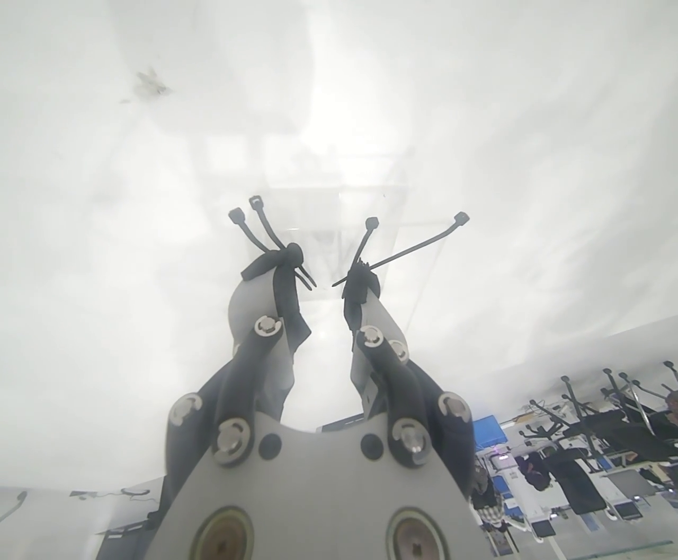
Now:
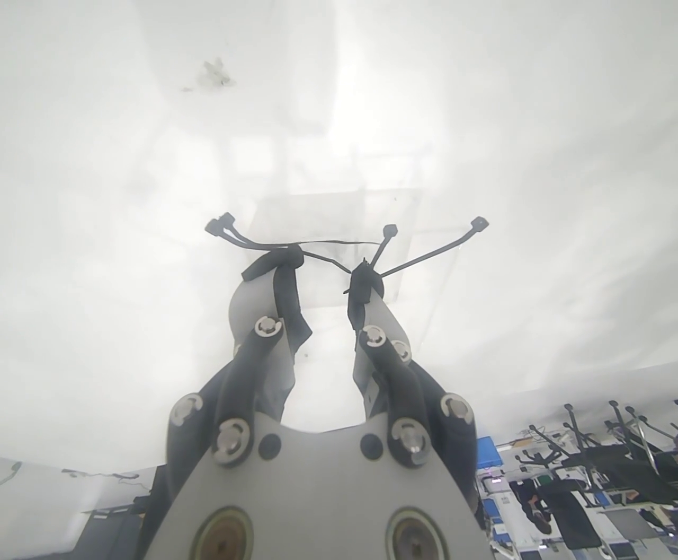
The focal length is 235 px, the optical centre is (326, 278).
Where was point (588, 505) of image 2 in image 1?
[591, 470]
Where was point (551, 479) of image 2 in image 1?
[555, 450]
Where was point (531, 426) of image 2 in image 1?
[531, 401]
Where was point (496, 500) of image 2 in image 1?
[504, 476]
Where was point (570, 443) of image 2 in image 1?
[570, 413]
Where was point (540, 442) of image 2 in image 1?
[541, 416]
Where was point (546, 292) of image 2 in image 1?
[512, 268]
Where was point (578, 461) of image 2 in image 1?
[578, 429]
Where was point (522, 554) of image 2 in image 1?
[533, 525]
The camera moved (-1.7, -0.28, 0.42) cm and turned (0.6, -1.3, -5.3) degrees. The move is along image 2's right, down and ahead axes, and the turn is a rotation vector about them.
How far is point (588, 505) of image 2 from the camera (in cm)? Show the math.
Match in image 1: (591, 470)
Lens distortion: small
With the camera's turn undone = (591, 470) rotated by (-0.6, 1.3, 5.3) degrees = (586, 504)
Shift in x = 586 − 588 = -2 px, too small to triangulate
Estimated depth ≈ 297.8 cm
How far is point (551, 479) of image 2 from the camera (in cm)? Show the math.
Match in image 1: (555, 450)
Lens distortion: small
With the camera's turn undone = (555, 450) rotated by (-0.6, 1.3, 5.3) degrees = (550, 479)
Shift in x = 550 − 551 = -1 px, too small to triangulate
Estimated depth ≈ 320.8 cm
